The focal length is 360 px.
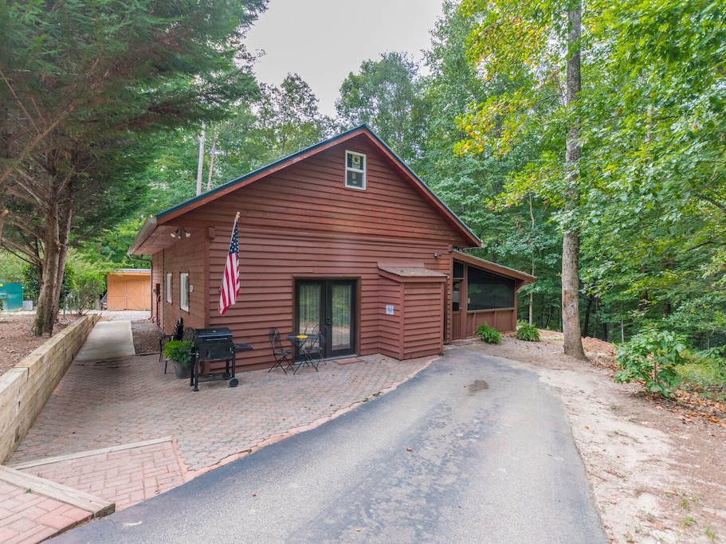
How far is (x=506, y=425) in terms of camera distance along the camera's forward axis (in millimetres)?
5221

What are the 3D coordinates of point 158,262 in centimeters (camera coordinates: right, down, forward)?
(-833, -39, 1441)

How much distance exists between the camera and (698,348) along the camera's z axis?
53.6ft

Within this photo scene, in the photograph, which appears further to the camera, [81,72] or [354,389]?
[354,389]

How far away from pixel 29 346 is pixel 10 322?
7.01 meters

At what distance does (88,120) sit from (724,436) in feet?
32.8

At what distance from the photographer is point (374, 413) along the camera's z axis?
5.46 meters

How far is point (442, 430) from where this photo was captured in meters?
4.97

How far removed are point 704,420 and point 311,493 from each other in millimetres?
6282

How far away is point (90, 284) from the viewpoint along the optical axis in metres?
19.6

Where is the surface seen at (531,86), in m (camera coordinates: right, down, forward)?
(5.26, -5.80, 11.47)

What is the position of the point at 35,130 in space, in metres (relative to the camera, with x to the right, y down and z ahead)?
(-4.40, -1.90, 4.69)

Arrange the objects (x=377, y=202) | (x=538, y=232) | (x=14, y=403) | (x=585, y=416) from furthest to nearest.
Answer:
(x=538, y=232) > (x=377, y=202) > (x=585, y=416) > (x=14, y=403)

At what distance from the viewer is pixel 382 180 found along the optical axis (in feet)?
32.3

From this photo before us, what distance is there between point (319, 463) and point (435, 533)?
1467 millimetres

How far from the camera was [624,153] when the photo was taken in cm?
863

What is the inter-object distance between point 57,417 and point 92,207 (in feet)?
29.4

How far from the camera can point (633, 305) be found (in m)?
18.8

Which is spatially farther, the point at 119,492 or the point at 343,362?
the point at 343,362

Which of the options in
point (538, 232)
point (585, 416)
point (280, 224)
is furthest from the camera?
point (538, 232)

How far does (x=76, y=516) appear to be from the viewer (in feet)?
8.83

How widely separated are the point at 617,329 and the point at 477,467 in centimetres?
2170

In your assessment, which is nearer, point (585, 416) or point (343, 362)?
point (585, 416)
